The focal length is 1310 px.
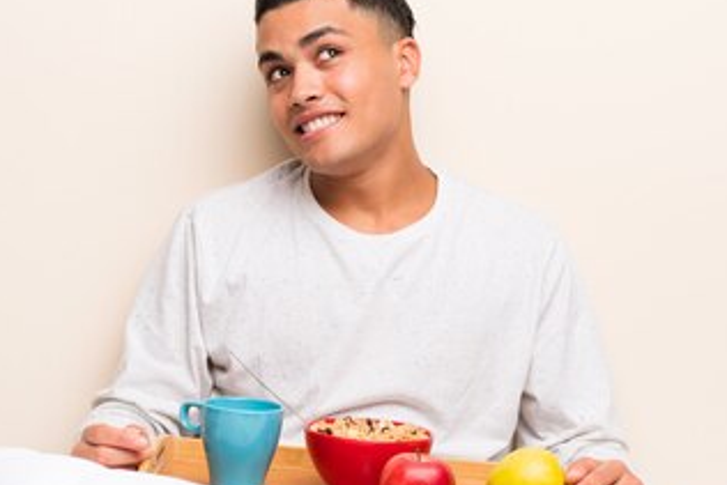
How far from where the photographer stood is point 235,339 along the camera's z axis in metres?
1.83

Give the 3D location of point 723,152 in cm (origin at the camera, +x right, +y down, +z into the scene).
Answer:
(54, -13, 196)

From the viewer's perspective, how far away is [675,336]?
77.5 inches

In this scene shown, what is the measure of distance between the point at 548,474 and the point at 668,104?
721 millimetres

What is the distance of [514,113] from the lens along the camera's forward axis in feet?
6.43

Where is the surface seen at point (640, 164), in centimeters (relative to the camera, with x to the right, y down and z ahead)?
(41, -12, 196)

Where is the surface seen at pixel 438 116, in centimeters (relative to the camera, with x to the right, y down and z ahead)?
(11, -19, 197)

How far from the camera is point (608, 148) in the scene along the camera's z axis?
6.43 feet

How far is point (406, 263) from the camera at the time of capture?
1831 millimetres

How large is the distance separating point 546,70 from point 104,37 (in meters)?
0.66

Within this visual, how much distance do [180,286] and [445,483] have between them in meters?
0.57

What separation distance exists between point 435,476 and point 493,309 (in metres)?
0.45

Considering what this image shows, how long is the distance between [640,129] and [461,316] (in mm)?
412

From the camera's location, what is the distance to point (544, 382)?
6.09 ft

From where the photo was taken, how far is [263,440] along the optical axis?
1456mm

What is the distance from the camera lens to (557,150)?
196 centimetres

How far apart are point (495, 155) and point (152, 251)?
53 centimetres

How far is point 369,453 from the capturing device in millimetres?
1467
